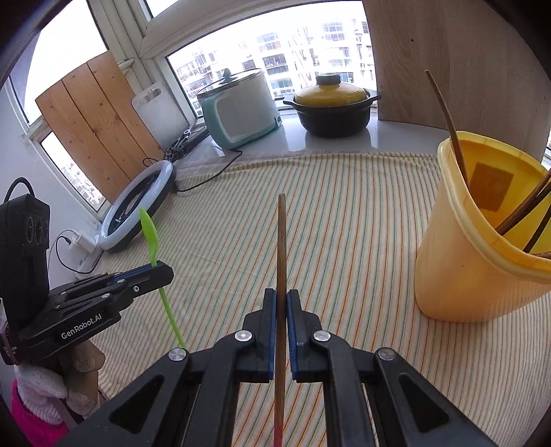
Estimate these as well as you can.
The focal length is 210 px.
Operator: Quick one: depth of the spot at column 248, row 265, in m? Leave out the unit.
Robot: 0.245
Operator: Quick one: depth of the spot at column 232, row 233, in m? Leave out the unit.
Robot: 0.280
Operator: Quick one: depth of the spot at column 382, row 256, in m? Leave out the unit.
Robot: 0.207
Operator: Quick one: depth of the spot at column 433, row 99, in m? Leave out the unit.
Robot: 0.287
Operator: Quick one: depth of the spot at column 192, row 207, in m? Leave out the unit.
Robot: 0.343
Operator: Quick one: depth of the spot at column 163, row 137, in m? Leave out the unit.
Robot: 0.535
